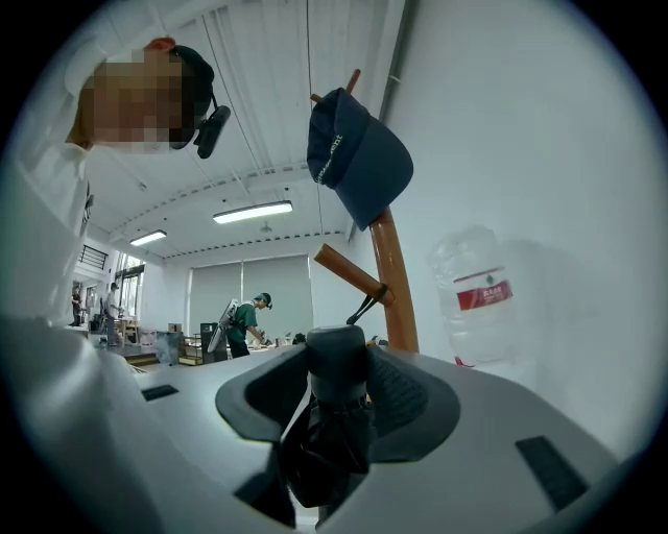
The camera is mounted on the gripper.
The z-distance from the camera to pixel (342,215) is 3.01 m.
Pixel (456,295) has a depth from the camera of 0.42 m.
The image puts pixel (358,301) at a depth of 3.33 m.
Of the two, pixel (385,152) and pixel (329,218), the farther is pixel (329,218).
The depth of pixel (282,304) is 3.31 m.
The depth at pixel (216,253) is 3.42 m.
